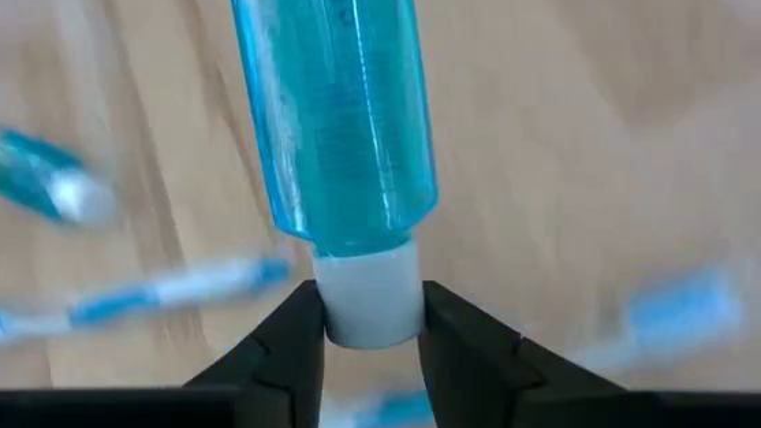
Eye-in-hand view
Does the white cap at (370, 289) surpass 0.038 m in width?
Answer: no
